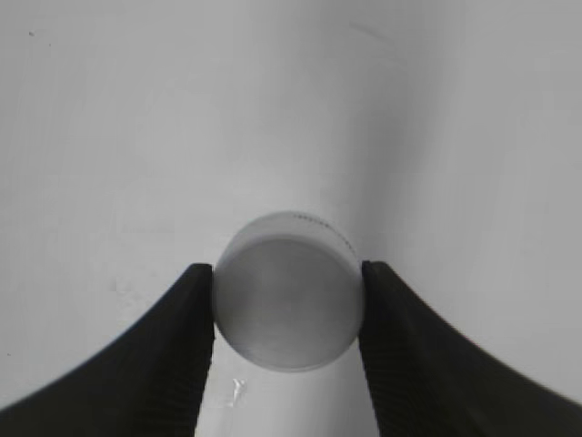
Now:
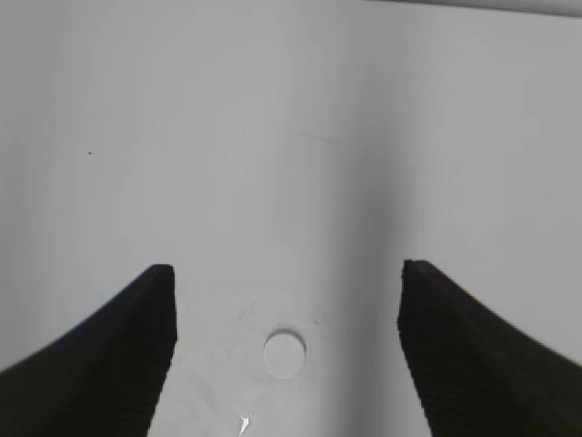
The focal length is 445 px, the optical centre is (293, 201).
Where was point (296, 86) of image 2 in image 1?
out of view
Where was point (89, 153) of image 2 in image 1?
[42, 47]
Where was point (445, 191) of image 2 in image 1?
[534, 137]
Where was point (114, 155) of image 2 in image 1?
[77, 52]
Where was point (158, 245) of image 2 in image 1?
[142, 183]
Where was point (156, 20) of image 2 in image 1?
out of view
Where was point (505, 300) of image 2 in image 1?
out of view
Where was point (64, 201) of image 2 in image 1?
[11, 114]
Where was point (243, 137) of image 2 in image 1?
[261, 38]
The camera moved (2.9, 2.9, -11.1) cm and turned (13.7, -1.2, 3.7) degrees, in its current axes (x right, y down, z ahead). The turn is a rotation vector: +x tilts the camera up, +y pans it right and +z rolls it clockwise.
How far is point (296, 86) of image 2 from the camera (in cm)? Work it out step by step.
In image 1: out of view, so can't triangulate
Estimated depth ≈ 43.7 cm
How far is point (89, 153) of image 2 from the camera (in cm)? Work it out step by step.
In image 1: (42, 47)
Lens distortion: small
With the camera's turn undone = (42, 47) rotated by (-13.7, 1.2, -3.7) degrees = (60, 175)
Shift in x = 60 − 89 = -29 px
Pixels from centre = 60 − 293 = -233 px
Depth = (focal length × move right − pixels from centre × move ahead) / shift = (445 × 2.9 − (-233) × (-11.1)) / (-29) = (1290.5 − 2586.3) / (-29) = -1295.8 / (-29) = 44.7 cm
